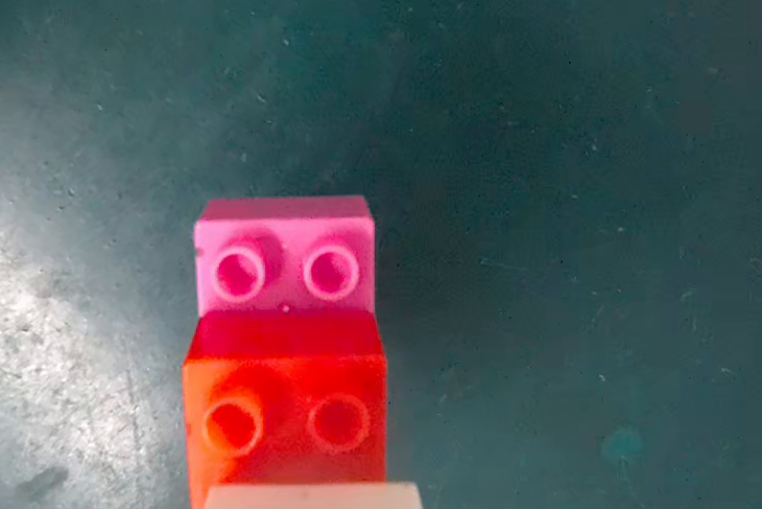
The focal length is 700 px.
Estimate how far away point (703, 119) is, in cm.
22.4
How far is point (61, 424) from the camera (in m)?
0.24
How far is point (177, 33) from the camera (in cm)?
21.1
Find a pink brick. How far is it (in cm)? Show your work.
Pixel: (282, 252)
Edges: (196, 256), (374, 253)
Apparent size = sqrt((374 - 196)**2 + (256 - 253)**2) = 178 px
Real size ~ 3.0 cm
Distance = focal length * real size / apparent size = 700 * 3.0 / 178 = 11.8 cm
